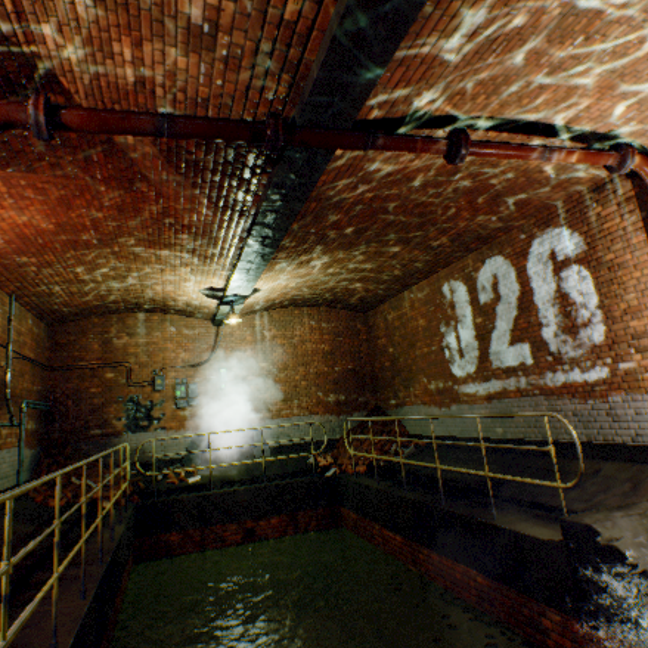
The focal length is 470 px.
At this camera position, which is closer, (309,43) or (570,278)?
(309,43)

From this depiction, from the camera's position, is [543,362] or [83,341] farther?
[83,341]

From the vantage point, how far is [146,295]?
11695 millimetres

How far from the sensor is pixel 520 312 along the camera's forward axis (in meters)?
8.75

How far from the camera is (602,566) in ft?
15.2

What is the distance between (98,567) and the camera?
5876mm

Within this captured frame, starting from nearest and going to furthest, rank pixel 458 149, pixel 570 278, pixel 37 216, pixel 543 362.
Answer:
1. pixel 458 149
2. pixel 37 216
3. pixel 570 278
4. pixel 543 362

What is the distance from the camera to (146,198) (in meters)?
6.56

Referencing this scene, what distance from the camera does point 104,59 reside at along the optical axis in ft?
13.0

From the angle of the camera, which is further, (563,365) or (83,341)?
(83,341)

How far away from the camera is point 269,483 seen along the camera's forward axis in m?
11.5

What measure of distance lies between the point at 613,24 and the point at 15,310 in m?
11.1

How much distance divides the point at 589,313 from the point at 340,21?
5994mm

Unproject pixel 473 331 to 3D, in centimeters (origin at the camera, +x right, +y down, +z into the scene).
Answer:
(313, 12, 1011)

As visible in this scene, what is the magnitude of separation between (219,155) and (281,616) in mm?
10166

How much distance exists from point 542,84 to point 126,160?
486 cm

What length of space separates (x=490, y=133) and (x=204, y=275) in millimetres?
6213

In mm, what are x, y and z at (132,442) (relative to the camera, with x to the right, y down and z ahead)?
(-5168, 3122, 12759)

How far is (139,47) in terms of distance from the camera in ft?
12.6

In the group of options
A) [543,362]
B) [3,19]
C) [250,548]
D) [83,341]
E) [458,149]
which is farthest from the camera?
[83,341]

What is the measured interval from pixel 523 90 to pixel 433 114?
0.99 meters

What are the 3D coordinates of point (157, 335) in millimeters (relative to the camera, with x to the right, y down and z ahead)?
(-4806, 298, 13457)

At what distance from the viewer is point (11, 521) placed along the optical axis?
8.83ft
